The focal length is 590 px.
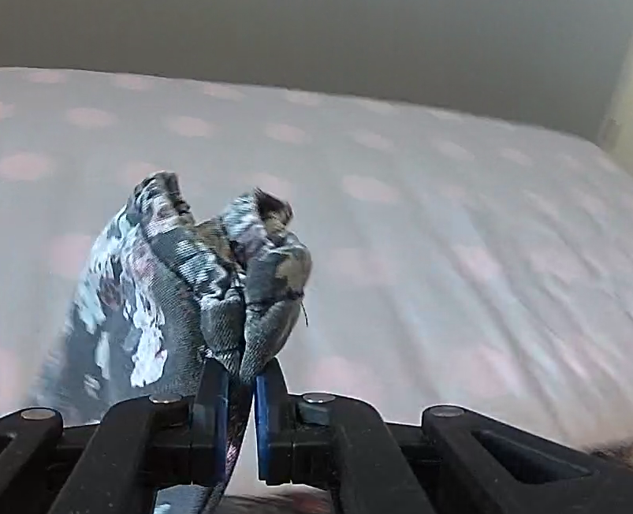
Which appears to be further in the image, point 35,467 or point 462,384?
point 462,384

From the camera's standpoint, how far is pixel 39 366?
0.400 metres

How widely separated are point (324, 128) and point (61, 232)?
0.469 meters

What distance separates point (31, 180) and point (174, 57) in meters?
1.150

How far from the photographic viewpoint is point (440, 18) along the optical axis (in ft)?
5.699

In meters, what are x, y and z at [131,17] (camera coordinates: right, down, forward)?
(-0.519, -0.687, 1.529)

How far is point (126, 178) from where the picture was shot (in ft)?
2.103

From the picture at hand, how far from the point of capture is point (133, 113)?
2.590 feet

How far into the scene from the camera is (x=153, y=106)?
817 mm

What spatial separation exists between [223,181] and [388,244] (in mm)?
205

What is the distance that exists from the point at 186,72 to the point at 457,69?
0.882 metres

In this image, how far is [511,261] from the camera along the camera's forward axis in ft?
2.252

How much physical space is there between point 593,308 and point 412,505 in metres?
0.650

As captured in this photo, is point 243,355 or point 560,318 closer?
point 243,355

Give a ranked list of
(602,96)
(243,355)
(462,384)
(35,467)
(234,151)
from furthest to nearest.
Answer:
(602,96)
(234,151)
(462,384)
(243,355)
(35,467)

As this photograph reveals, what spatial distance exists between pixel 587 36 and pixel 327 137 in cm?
155.3

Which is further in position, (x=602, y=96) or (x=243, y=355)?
(x=602, y=96)

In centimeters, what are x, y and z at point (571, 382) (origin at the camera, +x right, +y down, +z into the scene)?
(24.8, 12.1, 52.5)

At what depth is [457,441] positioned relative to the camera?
90 mm

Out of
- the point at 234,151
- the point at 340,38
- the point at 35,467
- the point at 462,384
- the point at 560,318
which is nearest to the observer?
the point at 35,467

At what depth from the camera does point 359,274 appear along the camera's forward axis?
59.4 centimetres

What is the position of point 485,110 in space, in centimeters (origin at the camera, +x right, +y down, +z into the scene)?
(60.2, -50.5, 197.4)

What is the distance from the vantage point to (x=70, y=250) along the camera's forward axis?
0.517 m
